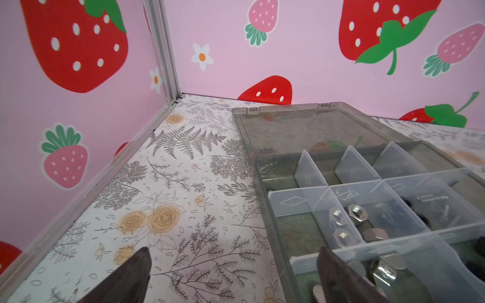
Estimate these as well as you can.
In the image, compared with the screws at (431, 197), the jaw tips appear lower.
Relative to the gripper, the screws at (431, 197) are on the right.
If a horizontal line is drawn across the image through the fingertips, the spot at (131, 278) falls below it.
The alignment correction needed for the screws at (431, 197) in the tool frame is 0.261 m right and 0.060 m down.
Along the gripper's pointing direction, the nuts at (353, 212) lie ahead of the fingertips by 0.112 m.
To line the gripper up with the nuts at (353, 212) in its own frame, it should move 0.158 m right and 0.079 m down.
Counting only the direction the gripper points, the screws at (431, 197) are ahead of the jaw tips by 0.118 m.
